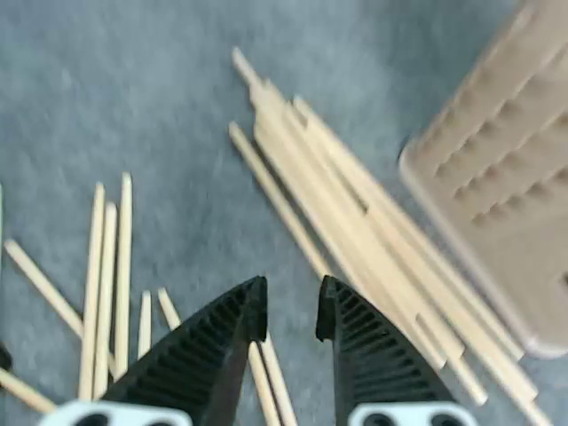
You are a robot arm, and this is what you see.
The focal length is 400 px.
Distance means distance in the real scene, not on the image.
dist point (x=467, y=105) to point (x=256, y=398)	167 millimetres
distance between point (x=502, y=312) and point (x=398, y=43)	182 millimetres
point (x=64, y=19) z-depth	257 millimetres
camera range to point (x=467, y=105)	166 millimetres
sensor-to-point (x=243, y=247) distance	221 millimetres
